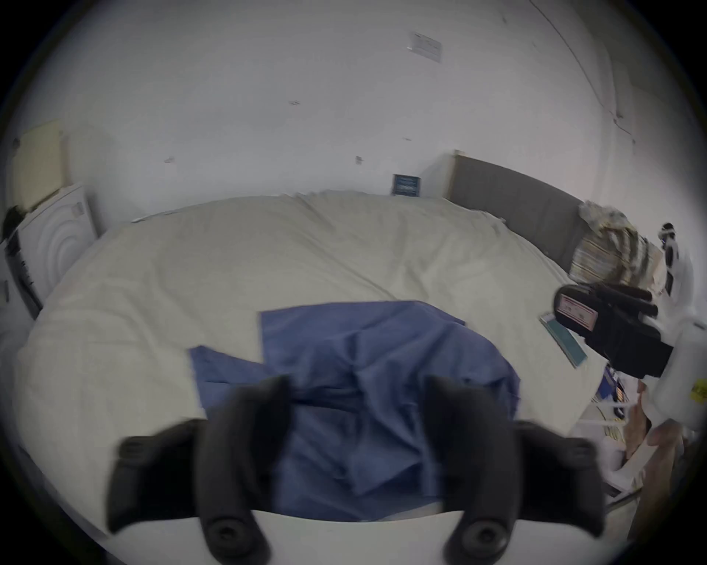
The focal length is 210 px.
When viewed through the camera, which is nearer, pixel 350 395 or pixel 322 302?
pixel 350 395

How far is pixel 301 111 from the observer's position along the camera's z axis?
747 mm

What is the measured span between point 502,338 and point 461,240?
0.39 meters

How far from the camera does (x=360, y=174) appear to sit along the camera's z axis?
3.388ft

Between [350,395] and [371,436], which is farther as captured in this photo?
[350,395]

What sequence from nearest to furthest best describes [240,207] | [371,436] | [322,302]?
[371,436]
[322,302]
[240,207]

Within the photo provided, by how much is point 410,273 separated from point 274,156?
2.854ft

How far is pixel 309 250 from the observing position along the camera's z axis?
47.9cm

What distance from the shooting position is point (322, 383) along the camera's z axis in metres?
0.18

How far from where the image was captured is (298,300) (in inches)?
13.65

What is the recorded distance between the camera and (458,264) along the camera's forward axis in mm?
500

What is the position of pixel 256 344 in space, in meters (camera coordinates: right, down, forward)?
(-0.137, 0.086, 0.266)

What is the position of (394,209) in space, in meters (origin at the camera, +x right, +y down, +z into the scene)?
(0.165, -0.303, 0.813)

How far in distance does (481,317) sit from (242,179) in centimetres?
110.0

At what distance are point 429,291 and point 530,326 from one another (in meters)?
0.26

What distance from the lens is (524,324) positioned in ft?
1.17

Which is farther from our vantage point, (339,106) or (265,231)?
(339,106)

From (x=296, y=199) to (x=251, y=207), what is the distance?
19.5cm

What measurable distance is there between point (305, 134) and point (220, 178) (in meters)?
0.47

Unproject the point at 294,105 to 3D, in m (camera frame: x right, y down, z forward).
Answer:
(-0.275, -0.826, 0.720)

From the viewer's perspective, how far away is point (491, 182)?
823mm

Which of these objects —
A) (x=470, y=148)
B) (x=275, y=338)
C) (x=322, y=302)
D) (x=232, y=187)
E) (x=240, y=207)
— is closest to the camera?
(x=275, y=338)

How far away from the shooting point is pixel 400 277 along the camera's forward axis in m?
0.43
